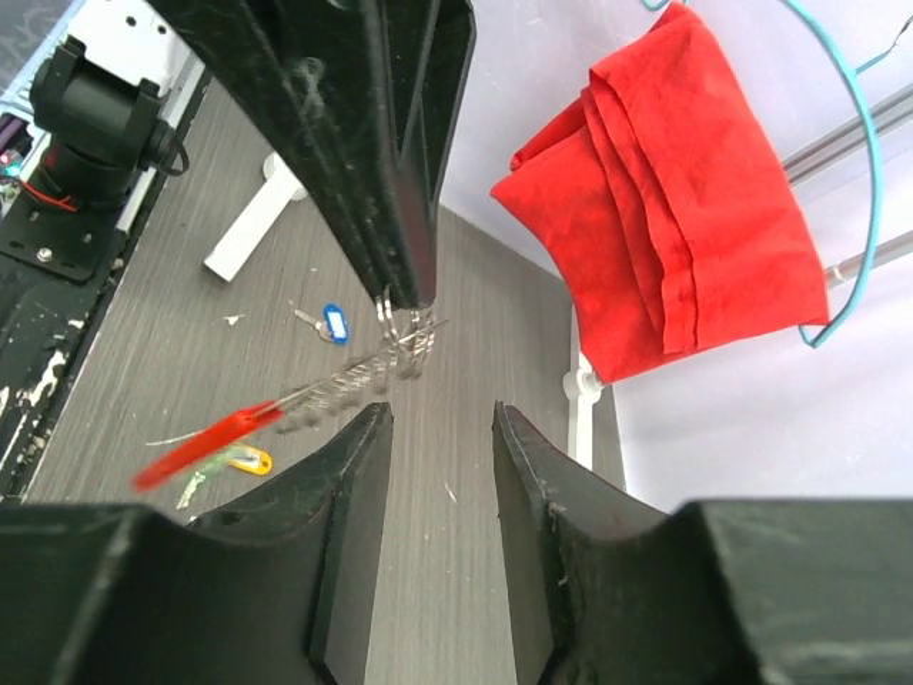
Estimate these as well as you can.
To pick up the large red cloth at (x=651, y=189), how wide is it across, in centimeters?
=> 25.4 centimeters, roughly.
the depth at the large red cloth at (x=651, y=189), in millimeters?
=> Its depth is about 569 millimeters.
